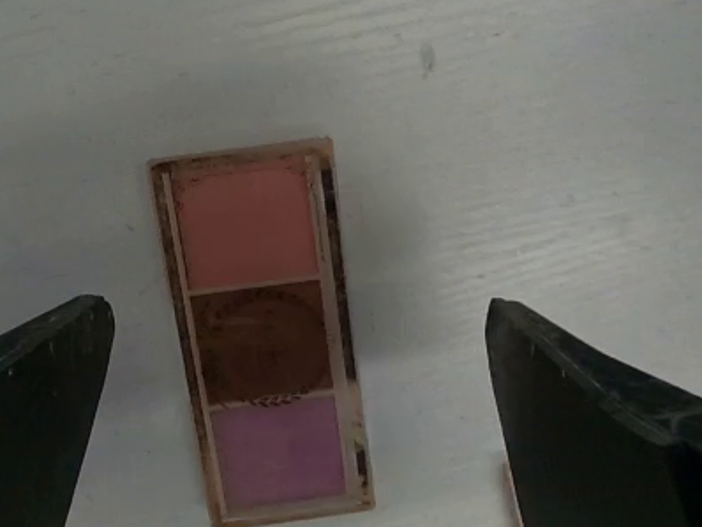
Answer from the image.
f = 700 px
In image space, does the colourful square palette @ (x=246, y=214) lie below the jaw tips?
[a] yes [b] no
b
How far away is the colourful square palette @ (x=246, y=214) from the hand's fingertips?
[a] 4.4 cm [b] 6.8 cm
a
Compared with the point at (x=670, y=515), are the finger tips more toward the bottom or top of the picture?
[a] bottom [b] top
b
